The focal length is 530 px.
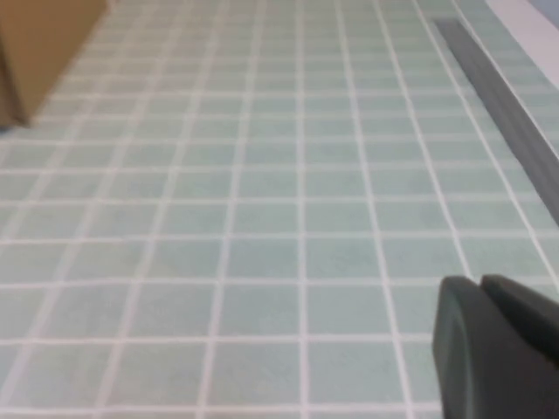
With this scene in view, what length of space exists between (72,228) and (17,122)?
0.161 m

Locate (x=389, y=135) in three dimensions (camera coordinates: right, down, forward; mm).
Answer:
(96, -65, 433)

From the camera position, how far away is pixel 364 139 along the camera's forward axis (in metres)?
0.431

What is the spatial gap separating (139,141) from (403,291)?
252 millimetres

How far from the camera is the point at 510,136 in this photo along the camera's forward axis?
0.428m

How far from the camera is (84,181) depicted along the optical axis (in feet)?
1.302

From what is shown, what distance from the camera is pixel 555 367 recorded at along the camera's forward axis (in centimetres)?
7.5

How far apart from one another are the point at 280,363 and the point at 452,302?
0.574 ft

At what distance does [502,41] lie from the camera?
575mm

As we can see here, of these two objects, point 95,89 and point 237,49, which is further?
point 237,49

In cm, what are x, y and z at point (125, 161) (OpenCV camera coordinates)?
(-11.5, -4.2, 41.5)

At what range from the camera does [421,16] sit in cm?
63.9

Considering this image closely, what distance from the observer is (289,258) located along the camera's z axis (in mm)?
326

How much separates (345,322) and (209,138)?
0.711 ft

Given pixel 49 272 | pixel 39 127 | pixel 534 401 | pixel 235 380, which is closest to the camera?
pixel 534 401

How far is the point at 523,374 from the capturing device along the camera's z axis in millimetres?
72

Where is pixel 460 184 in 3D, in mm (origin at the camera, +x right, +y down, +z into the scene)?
(135, -22, 380)

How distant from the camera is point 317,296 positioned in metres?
0.301

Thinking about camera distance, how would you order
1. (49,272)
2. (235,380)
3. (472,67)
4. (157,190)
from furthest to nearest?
1. (472,67)
2. (157,190)
3. (49,272)
4. (235,380)

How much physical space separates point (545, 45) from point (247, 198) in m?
0.399

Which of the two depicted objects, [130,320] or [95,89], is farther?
[95,89]

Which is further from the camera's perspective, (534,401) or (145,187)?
(145,187)

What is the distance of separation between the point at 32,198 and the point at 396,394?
282 mm
